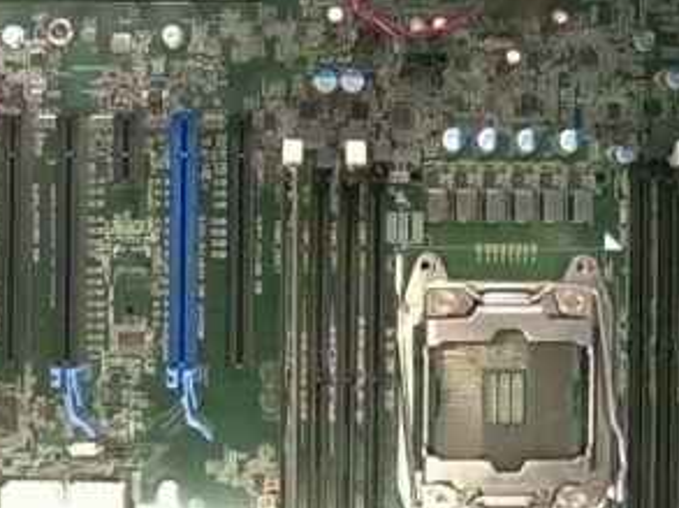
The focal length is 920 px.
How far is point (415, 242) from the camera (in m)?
0.330
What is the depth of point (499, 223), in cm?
32.9
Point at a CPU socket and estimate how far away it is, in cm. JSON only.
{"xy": [510, 434], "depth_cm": 32.6}
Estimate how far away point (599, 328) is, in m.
0.324
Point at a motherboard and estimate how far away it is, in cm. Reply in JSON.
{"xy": [286, 277], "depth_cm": 33.0}
